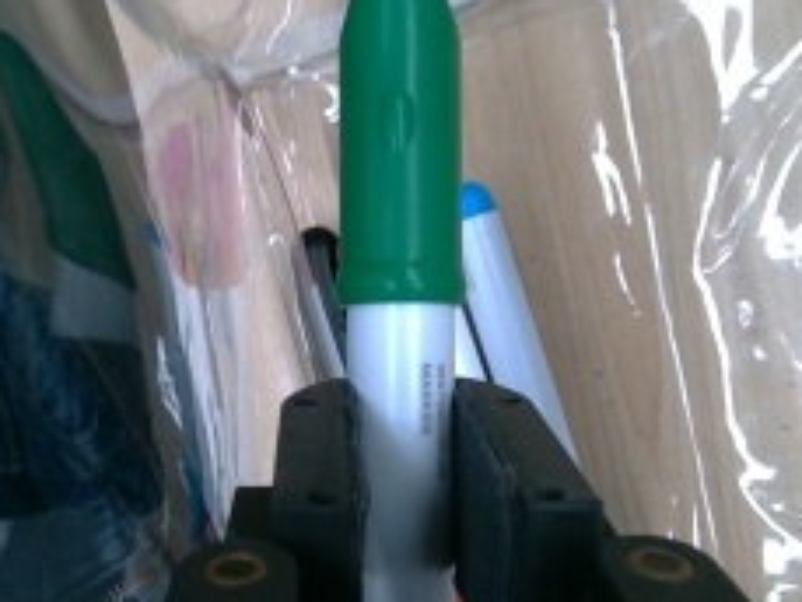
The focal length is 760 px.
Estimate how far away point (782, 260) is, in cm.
19.8
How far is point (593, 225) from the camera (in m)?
0.204
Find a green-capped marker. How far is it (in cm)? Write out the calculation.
Location: (401, 232)
Endpoints: (341, 136), (460, 136)
Size in the image = 460 - 341 = 119 px
Real size ≈ 1.7 cm
Depth = focal length * real size / size in the image = 760 * 1.7 / 119 = 10.9 cm
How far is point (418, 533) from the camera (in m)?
0.108
